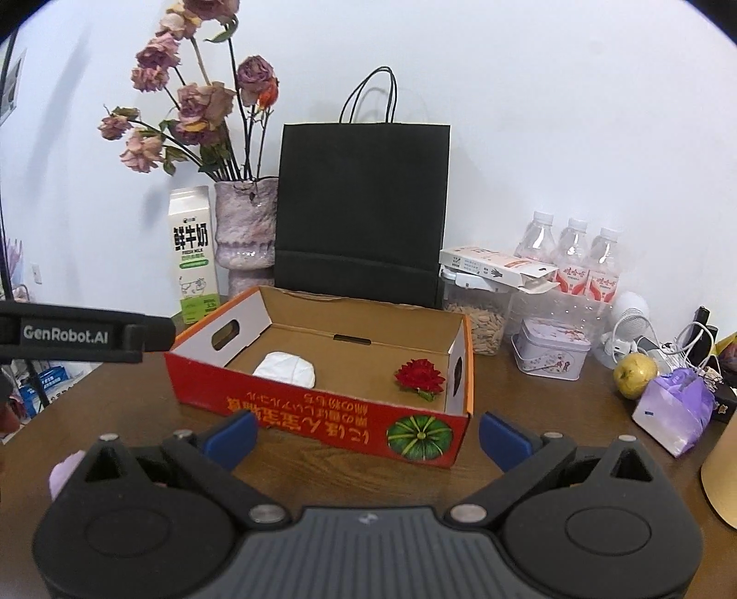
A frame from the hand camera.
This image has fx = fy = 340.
Operator: Find the depth of the tin @ (551,347).
Robot: 43.3 centimeters
Operator: Which one is deeper in the image, the seed jar @ (479,319) or pixel (370,489)?
Robot: the seed jar @ (479,319)
Operator: Camera distance of the open red cardboard box @ (323,422)?
Robot: 30.5 centimeters
Operator: Can you estimate how far pixel (313,356) is from the tin @ (551,347)?
Robot: 33.7 centimeters
Operator: What is the distance between the camera and the white folded packet @ (286,367)?
Robot: 41.7 centimeters
Operator: hey which is further back, pixel (313,356) or the red artificial flower @ (419,373)
Robot: pixel (313,356)
Operator: The pear @ (637,373) — depth?
Robot: 37.0 centimeters
Operator: Distance, the pear @ (637,373) to pixel (326,133)?
Robot: 55.3 centimeters
